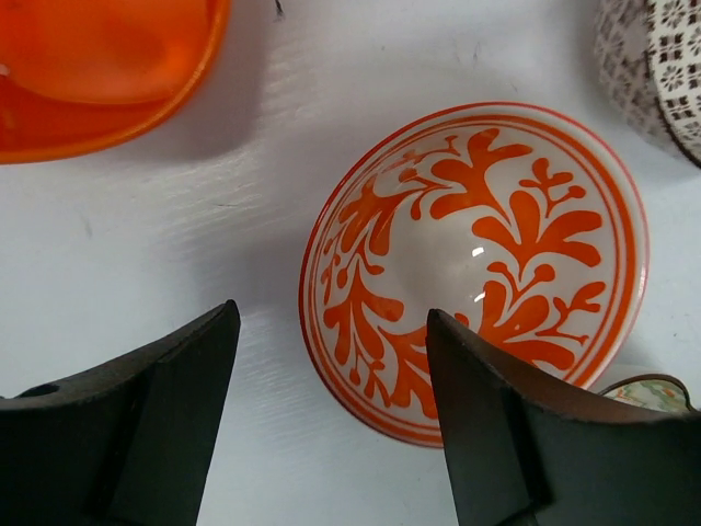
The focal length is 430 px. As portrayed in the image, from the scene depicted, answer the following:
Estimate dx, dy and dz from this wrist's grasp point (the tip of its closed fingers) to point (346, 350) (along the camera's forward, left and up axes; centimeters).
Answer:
(0.2, -0.5, -1.2)

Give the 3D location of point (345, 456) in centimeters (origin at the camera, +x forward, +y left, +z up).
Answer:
(21.5, 0.2, -9.6)

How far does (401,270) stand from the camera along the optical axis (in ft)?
0.577

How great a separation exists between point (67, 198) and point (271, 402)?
12.1 cm

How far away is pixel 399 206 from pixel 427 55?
0.061 m

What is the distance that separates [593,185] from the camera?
0.138 metres

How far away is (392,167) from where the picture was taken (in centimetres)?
14.4

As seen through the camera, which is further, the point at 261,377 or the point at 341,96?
the point at 261,377

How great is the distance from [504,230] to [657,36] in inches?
3.88

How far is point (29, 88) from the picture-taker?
148 millimetres

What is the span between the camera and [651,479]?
43 mm

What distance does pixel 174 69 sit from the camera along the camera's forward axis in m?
0.153

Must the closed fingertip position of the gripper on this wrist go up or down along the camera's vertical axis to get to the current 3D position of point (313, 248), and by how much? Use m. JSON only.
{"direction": "up", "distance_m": 0.023}

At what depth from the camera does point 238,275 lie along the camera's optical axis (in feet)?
0.594

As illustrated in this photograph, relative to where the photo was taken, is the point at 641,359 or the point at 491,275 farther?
the point at 641,359

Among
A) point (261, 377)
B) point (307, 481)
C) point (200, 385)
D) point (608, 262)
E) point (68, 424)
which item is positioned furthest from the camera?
point (307, 481)

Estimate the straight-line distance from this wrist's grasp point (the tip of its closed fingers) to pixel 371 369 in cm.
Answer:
2.7

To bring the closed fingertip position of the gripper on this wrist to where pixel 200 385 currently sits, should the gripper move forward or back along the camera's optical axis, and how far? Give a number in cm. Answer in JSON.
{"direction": "back", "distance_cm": 3.6}

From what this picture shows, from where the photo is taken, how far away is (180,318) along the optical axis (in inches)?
7.20

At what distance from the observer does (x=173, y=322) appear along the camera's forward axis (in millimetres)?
183

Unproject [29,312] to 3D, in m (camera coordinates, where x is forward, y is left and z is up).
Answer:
(0.174, 0.131, -0.019)

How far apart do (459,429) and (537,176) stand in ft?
0.305

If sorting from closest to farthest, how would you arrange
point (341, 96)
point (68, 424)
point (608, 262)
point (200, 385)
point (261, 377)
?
point (68, 424), point (200, 385), point (608, 262), point (341, 96), point (261, 377)

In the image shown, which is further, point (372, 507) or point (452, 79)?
point (372, 507)

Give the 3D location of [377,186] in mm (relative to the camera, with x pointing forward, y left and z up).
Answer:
(150, -10, 28)

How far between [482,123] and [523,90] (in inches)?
2.53

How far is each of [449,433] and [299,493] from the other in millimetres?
137
